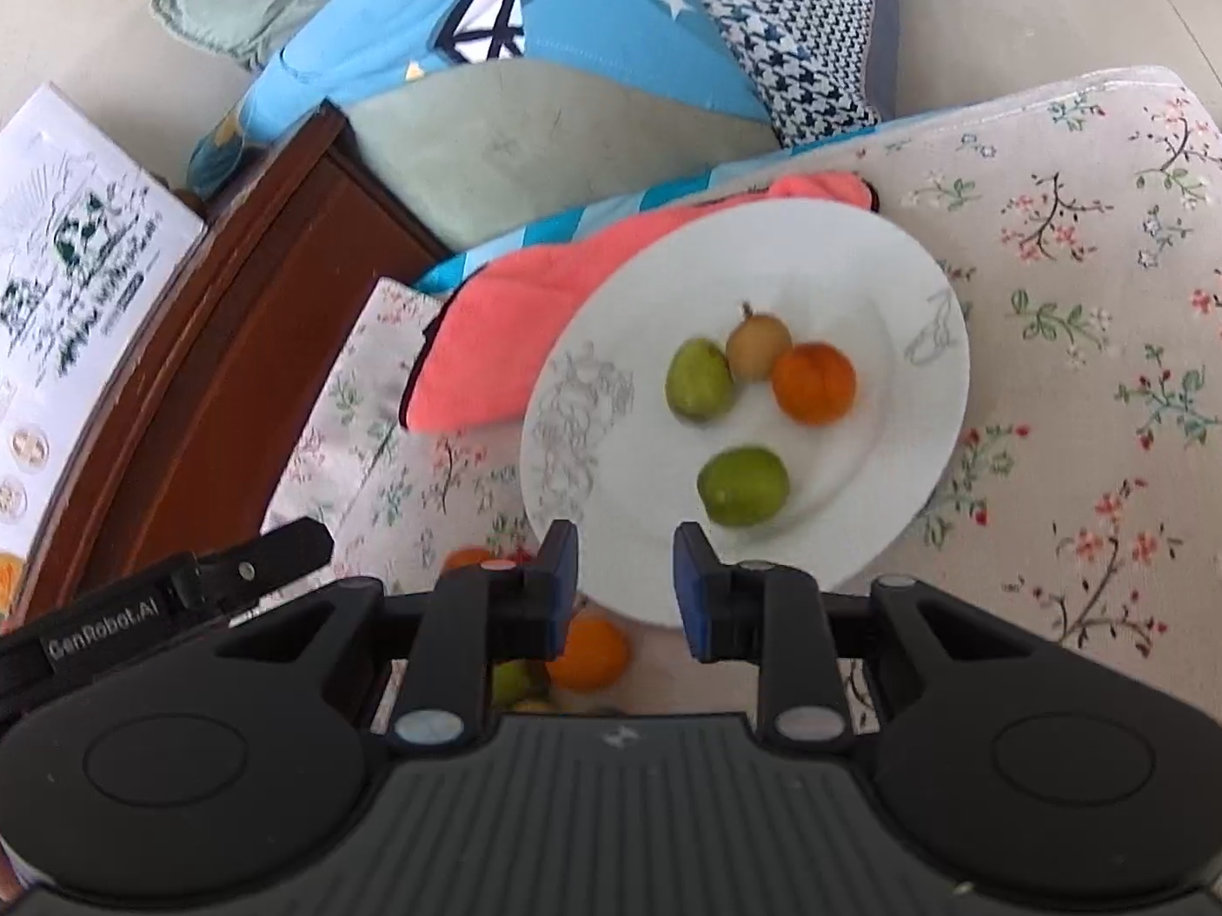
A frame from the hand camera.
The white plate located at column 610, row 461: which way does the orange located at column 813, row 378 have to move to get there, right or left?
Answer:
left
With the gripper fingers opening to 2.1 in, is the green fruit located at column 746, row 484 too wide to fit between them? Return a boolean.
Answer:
False
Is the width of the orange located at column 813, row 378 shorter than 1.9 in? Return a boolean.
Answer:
True
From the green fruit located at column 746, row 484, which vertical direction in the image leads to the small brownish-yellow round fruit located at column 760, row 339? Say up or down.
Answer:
up
